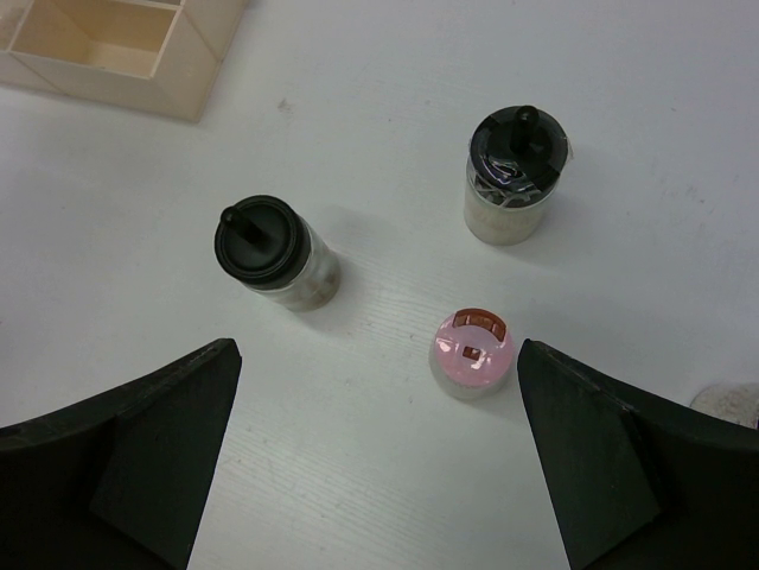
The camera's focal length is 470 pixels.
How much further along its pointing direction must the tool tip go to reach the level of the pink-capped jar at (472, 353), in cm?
6.7
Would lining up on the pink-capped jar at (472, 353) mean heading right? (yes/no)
Yes.
